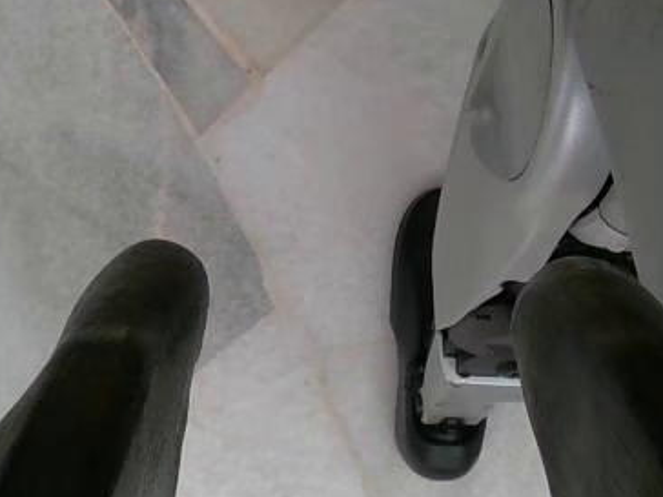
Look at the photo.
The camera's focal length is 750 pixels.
**Question:** Tell me whether the spot at <193, 341> is closer to the camera than the spot at <212, 82>. Write 1 for yes and 0 for no.
**Answer:** 1

**Question:** Which one is deeper in the image, the spot at <288, 354> or the spot at <173, 372>?
**Answer:** the spot at <288, 354>

**Question:** how far away is the spot at <257, 117> from the camera in this shot
I need it in mm.
**Answer:** 536 millimeters

**Question:** Estimate the real-world distance between the spot at <173, 372> and the spot at <13, 434>. I need it in mm.
**Answer:** 23 millimeters

**Question:** What's the spatial distance between the spot at <212, 82> and the spot at <288, 354>, in mm?
**Answer:** 204 millimeters

